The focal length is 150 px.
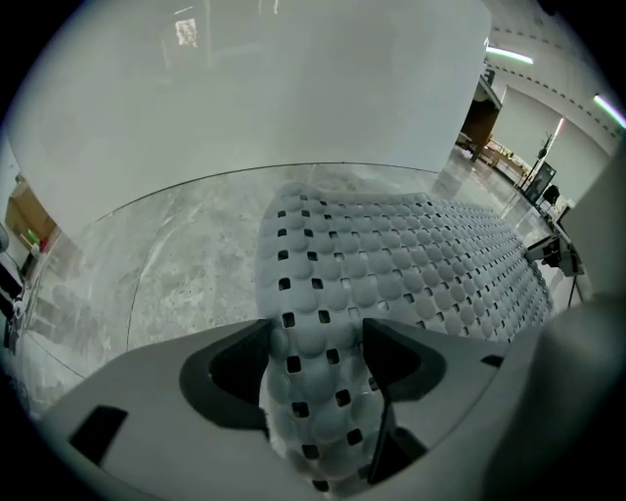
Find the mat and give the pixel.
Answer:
(391, 263)

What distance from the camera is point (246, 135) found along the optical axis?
0.222 m

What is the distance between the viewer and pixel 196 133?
0.186m

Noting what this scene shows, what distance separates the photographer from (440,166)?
0.347 metres

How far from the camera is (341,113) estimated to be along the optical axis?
8.75 inches
